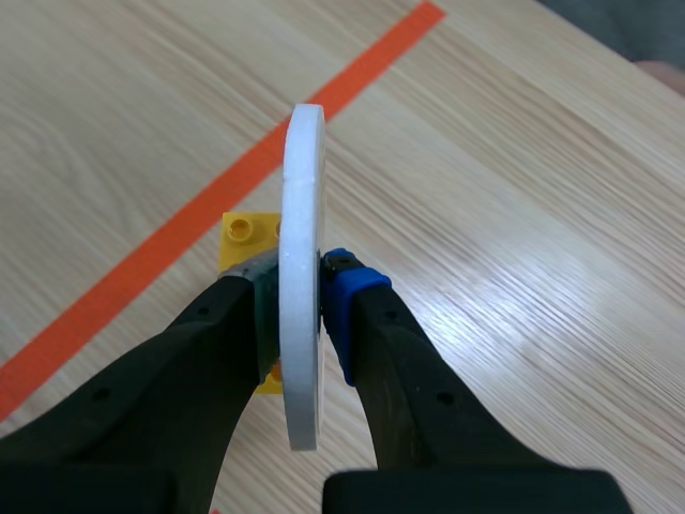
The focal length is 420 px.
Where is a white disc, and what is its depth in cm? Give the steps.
Pixel: (305, 138)
Edge pixels: (300, 450), (302, 104)
Size in the image = √((302 - 300)² + (450 - 104)²) = 346 px
Real size ≈ 8.2 cm
Depth = focal length × real size / size in the image = 420 × 8.2 / 346 = 10.0 cm
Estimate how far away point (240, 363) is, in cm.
9.8
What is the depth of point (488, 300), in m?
0.235
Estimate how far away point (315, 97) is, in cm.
26.5
